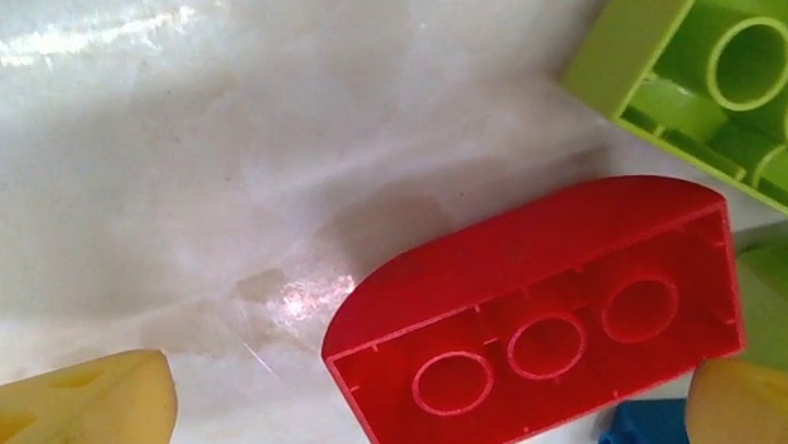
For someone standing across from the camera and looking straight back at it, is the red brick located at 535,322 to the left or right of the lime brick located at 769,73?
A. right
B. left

A

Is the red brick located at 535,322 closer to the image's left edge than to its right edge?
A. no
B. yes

A

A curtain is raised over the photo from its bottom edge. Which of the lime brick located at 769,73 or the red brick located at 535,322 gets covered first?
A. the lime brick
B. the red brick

B

